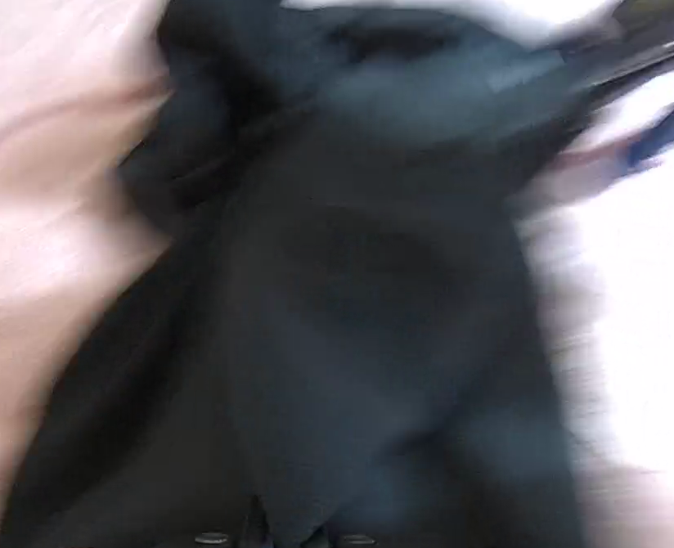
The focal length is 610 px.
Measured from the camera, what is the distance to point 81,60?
446 mm

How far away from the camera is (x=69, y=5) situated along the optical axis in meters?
0.507

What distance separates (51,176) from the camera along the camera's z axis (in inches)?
14.69

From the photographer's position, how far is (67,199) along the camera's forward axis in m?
0.360

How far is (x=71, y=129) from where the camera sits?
0.397m

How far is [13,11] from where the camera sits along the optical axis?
53.4 cm

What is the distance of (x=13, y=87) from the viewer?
17.51 inches

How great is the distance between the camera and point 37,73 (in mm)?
449

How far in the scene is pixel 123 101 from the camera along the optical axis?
40.5cm
